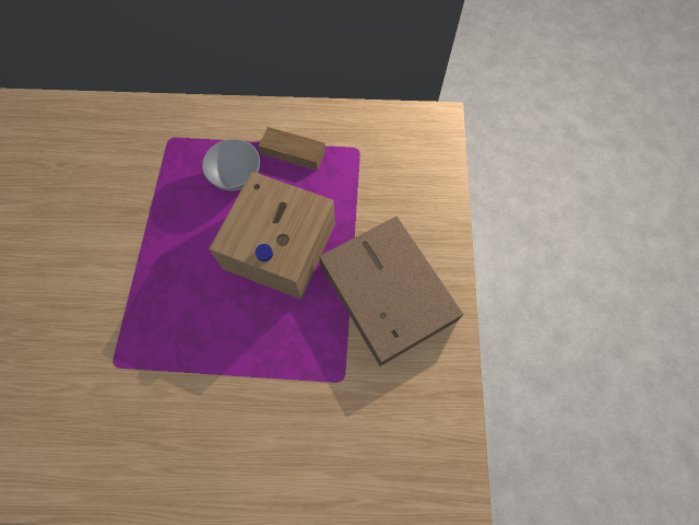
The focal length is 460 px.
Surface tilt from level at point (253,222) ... 0°
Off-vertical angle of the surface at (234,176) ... 89°
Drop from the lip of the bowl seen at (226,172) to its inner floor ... 4 cm
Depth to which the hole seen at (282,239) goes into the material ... 1 cm
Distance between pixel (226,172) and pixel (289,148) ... 11 cm
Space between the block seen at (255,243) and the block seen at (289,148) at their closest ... 8 cm
